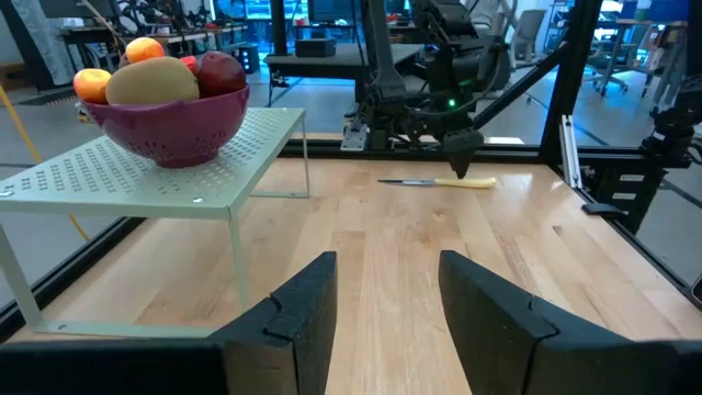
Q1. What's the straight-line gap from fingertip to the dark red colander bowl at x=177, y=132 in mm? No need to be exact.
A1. 261

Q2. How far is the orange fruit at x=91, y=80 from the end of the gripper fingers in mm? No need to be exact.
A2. 314

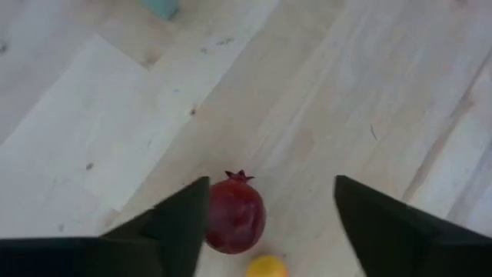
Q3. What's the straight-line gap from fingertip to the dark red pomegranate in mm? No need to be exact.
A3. 53

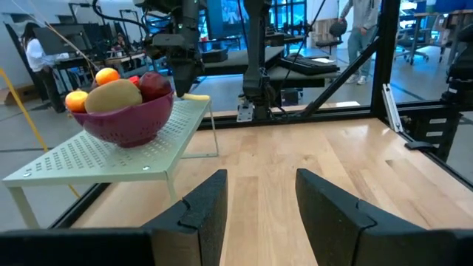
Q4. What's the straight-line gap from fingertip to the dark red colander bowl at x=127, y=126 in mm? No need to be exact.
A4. 262

